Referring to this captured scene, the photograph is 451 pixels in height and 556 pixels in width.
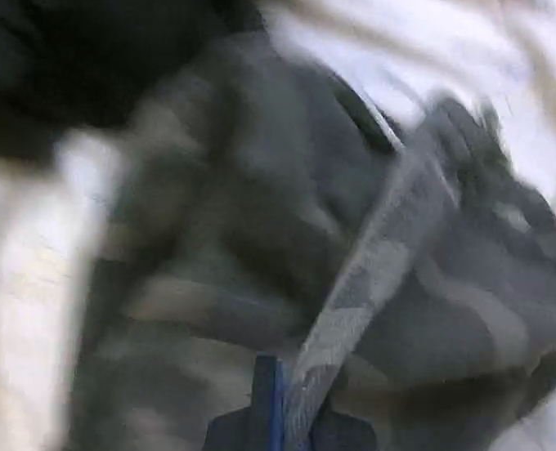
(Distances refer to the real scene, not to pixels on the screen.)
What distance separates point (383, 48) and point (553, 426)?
0.293 meters

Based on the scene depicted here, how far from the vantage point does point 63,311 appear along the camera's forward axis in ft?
1.036

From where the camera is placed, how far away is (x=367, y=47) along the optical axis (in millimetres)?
377

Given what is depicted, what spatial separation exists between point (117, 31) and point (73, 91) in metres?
0.084

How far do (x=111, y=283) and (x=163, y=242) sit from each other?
32mm

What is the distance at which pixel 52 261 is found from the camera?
338 millimetres

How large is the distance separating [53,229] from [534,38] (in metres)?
0.393

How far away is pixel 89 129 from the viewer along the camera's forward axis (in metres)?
0.393

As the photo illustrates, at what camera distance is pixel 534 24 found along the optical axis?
33.7 centimetres

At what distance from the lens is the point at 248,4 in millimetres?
344

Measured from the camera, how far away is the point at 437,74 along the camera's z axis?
344 mm

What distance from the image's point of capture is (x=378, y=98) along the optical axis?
1.143ft

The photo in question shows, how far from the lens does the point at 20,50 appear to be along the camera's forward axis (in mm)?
357

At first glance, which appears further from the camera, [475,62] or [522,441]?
[475,62]

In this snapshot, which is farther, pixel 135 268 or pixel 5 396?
pixel 5 396

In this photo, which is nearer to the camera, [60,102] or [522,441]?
[522,441]

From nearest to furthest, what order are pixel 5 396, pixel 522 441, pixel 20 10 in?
pixel 522 441, pixel 5 396, pixel 20 10

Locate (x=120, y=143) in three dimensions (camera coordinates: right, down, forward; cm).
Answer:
(-12.3, -6.5, 37.9)

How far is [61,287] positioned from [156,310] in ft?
0.482

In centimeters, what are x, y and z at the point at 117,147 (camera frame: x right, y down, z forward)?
(-12.5, -6.2, 37.7)

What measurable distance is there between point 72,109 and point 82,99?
1.1 centimetres

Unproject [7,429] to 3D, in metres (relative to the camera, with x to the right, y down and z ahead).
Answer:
(-0.193, 0.143, 0.300)

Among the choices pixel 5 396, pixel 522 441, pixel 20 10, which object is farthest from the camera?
pixel 20 10
